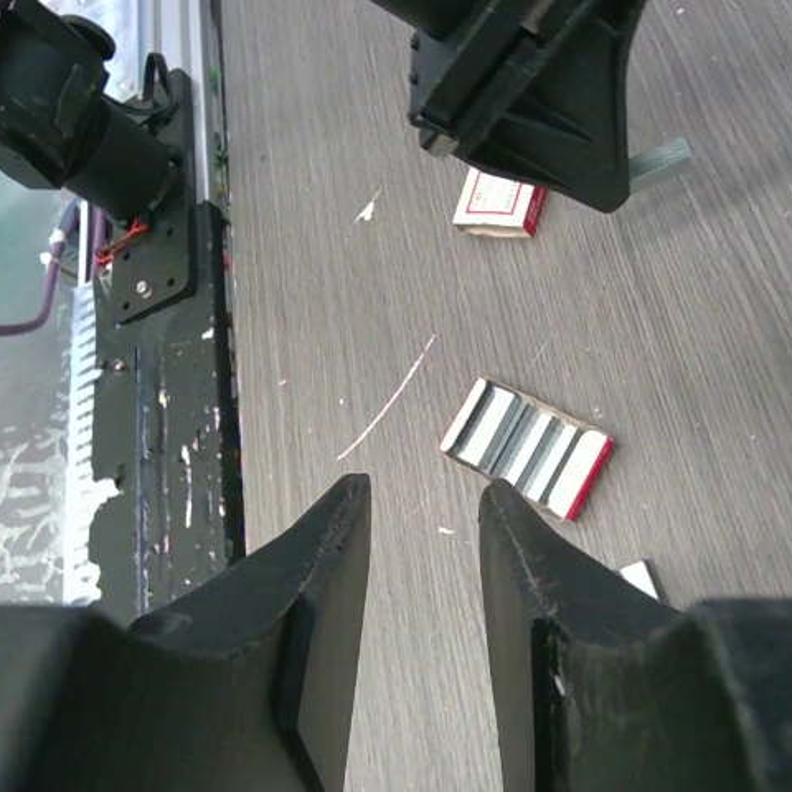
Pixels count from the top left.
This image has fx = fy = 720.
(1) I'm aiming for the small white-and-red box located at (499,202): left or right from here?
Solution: For the small white-and-red box located at (499,202), it's right.
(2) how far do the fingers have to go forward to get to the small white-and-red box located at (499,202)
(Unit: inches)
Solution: Roughly 8.6in.
